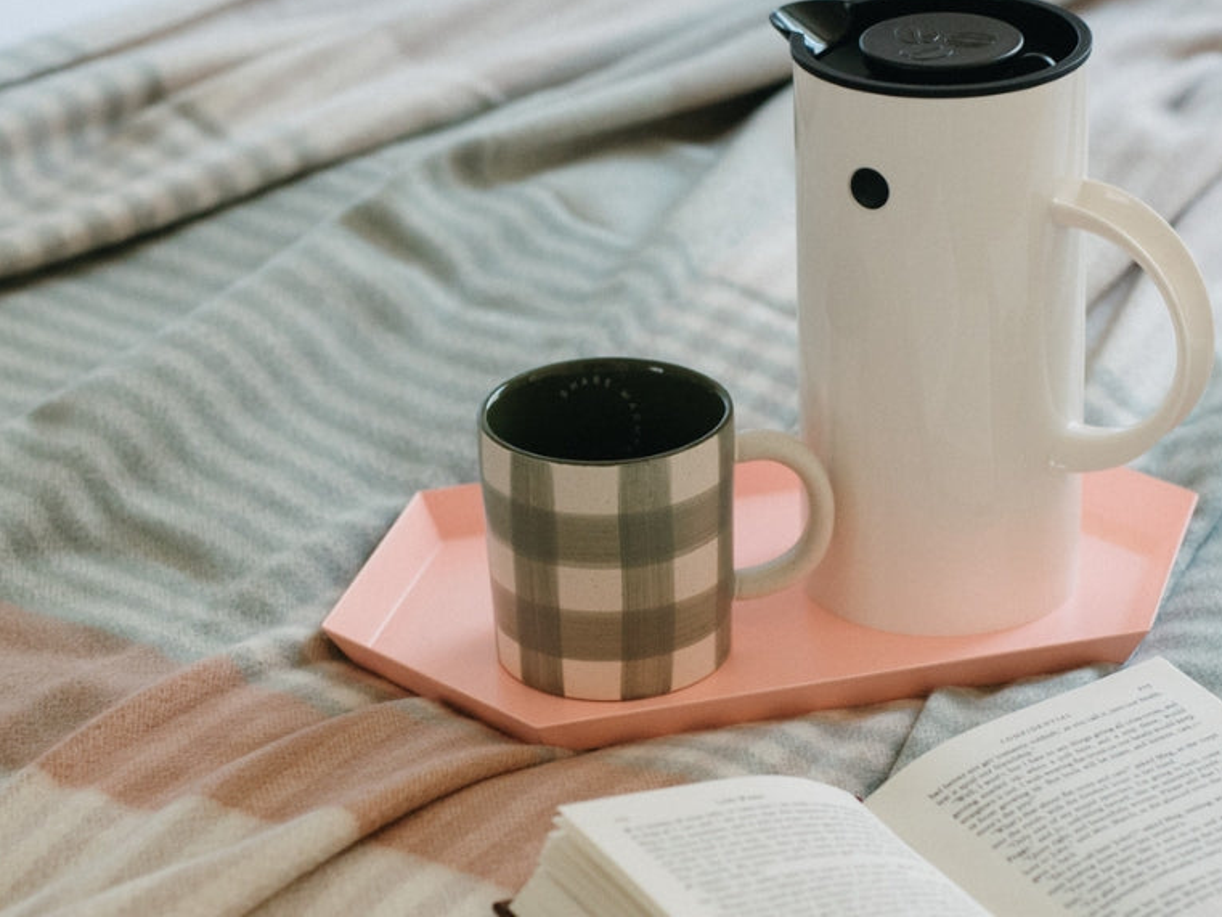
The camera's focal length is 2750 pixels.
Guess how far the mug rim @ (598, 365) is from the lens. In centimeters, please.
The depth is 98.8cm.
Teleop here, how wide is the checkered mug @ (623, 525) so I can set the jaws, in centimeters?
Probably around 11.9cm.
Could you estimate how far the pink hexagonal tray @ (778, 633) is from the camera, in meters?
The pink hexagonal tray @ (778, 633) sits about 1.018m away.
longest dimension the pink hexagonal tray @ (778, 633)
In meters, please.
I'd say 0.306m.
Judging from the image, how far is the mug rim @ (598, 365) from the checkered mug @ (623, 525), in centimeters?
It comes to 8.6cm.
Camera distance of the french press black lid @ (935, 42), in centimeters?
It's 91.9cm away.
